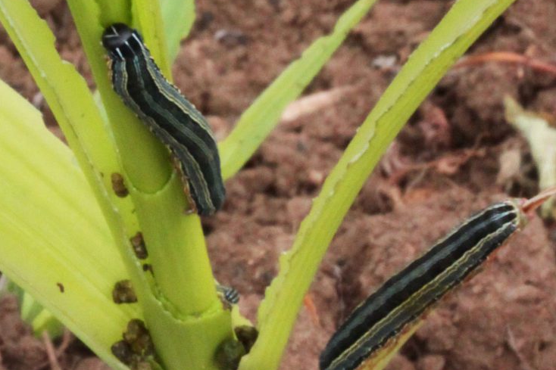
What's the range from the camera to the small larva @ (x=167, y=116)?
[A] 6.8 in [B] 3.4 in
A
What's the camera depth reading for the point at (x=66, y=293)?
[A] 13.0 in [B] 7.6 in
B
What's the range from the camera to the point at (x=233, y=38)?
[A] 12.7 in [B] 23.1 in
A
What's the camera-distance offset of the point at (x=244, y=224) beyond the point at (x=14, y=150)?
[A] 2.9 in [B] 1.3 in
A
